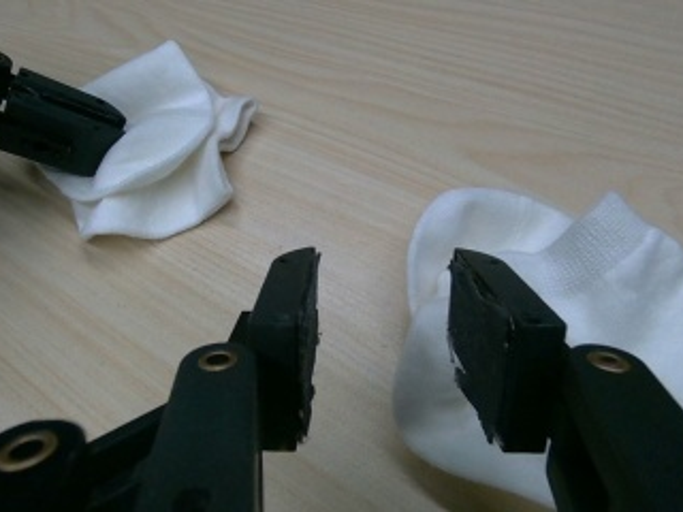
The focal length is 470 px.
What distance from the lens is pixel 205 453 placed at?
0.170ft

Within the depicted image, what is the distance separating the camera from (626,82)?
0.216m

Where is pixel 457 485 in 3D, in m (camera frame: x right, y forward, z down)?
(0.031, 0.122, 0.061)

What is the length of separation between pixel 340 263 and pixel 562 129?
0.117 meters

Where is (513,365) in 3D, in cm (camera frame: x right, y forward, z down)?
(2.6, 7.1, 1.7)

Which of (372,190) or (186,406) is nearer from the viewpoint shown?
(186,406)

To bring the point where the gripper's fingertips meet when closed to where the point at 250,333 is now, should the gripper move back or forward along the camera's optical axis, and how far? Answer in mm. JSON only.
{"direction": "back", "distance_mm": 40}

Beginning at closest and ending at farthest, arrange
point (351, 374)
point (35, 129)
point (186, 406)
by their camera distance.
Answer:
1. point (186, 406)
2. point (351, 374)
3. point (35, 129)

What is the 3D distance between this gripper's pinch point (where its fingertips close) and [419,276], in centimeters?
3.0

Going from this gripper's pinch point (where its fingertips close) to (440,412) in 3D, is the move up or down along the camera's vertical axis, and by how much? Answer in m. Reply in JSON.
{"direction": "down", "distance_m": 0.034}

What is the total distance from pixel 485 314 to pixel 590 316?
0.064 m

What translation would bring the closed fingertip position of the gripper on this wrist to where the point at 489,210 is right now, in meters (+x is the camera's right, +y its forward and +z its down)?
(0.039, 0.039, -0.021)

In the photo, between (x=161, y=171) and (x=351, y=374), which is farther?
(x=161, y=171)

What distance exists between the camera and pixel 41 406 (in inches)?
5.67

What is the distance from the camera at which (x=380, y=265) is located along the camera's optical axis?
0.165 metres

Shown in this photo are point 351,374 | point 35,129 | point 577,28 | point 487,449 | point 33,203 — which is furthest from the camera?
point 577,28

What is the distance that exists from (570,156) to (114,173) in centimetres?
18.2

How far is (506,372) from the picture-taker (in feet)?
0.235

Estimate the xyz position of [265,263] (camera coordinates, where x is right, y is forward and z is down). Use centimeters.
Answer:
(-2.8, 17.0, 0.3)

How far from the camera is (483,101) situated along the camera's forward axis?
215 mm

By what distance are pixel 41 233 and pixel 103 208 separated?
34 millimetres

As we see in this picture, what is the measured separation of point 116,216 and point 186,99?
2.55 inches

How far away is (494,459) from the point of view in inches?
4.45

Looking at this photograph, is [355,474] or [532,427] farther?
[355,474]

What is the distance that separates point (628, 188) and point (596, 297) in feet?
0.246

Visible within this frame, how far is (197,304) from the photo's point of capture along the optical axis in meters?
0.162

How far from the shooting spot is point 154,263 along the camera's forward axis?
0.570 ft
